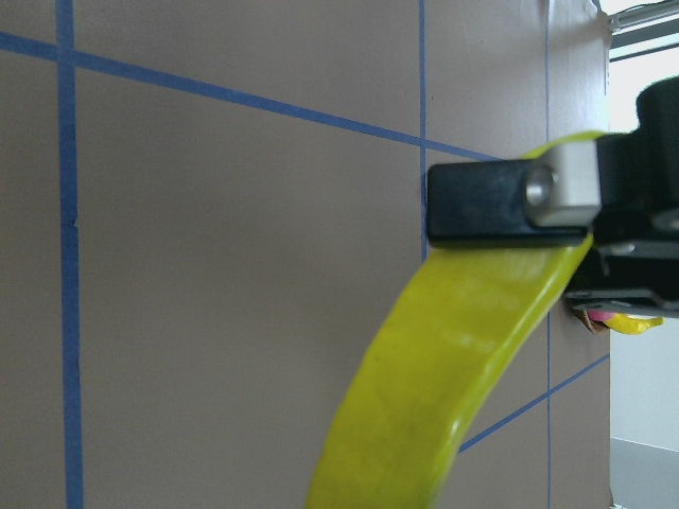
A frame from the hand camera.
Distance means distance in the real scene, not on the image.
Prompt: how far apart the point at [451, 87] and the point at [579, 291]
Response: 51.7 cm

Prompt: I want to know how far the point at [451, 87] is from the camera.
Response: 63.3 cm

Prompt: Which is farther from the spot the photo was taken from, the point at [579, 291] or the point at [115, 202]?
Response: the point at [115, 202]

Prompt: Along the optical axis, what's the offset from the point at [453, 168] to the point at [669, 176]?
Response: -3.2 cm

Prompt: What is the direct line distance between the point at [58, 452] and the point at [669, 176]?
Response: 34.3 cm

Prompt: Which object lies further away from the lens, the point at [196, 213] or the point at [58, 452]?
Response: the point at [196, 213]

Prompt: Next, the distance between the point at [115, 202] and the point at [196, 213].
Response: 6.0 cm

